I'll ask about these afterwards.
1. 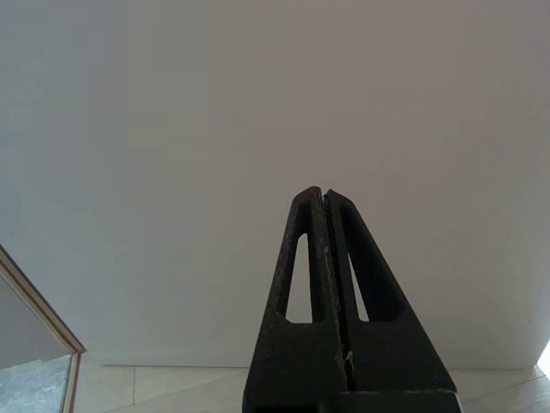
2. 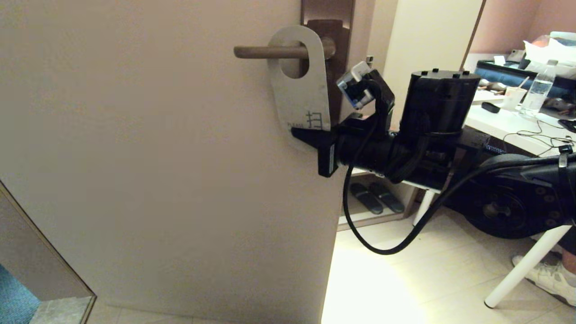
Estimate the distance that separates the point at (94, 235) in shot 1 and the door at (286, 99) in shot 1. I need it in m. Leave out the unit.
0.382
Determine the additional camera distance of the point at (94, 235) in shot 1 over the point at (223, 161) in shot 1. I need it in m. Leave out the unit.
0.111
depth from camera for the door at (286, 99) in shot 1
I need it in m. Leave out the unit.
0.466
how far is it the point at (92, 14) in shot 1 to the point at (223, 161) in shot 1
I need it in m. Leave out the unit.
0.213
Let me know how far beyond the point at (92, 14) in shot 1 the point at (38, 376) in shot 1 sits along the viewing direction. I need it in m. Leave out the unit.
0.469
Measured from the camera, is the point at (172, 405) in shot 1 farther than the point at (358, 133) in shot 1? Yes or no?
yes
